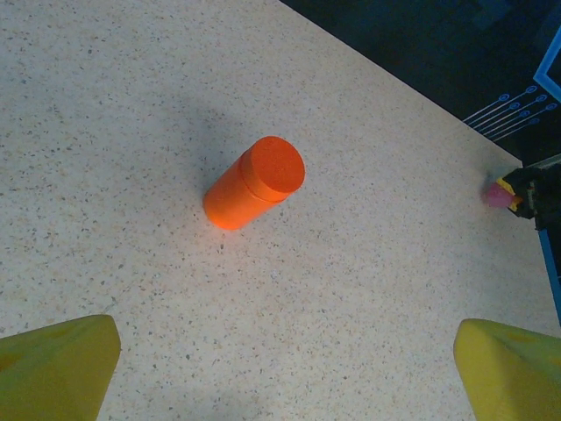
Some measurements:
the orange bottle est. width:
1.9 in
estimated depth of the orange bottle:
10.5 in
